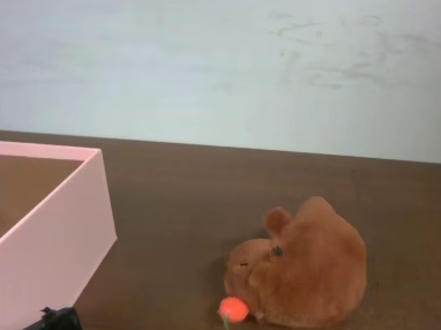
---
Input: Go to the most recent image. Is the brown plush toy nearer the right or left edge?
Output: right
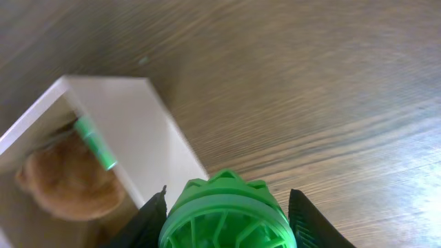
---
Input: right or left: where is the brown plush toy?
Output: left
